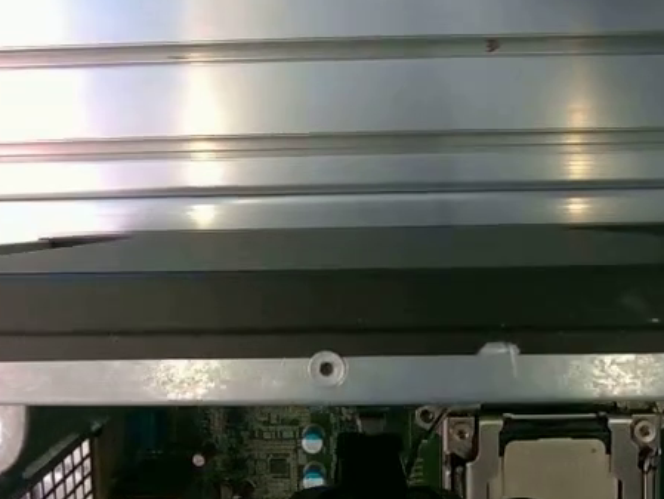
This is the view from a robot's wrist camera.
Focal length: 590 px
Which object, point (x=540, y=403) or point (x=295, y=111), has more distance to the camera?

point (x=295, y=111)

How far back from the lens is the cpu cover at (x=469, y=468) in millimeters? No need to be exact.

226 millimeters

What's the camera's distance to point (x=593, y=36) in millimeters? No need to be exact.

241 millimeters

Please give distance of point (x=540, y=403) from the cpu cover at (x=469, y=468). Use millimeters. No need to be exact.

161 millimeters

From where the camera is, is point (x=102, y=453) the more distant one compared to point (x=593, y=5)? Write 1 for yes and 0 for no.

0

